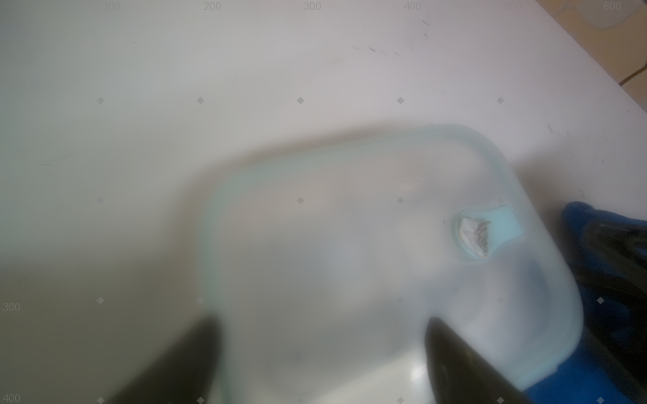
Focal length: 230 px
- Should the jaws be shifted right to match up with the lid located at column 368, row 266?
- yes
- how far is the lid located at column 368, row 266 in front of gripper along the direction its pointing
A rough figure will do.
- The lid located at column 368, row 266: 3 inches.
